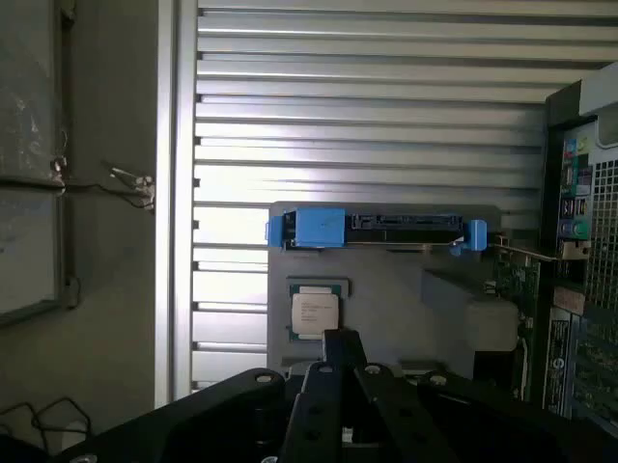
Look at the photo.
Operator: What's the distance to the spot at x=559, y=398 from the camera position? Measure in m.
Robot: about 0.346 meters
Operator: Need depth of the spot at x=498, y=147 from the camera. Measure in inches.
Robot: about 14.0 inches
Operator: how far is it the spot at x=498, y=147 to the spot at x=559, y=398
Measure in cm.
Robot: about 24.0 centimeters
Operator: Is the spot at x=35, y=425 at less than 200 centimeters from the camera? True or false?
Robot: true
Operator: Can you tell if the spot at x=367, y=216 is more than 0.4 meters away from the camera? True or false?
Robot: false
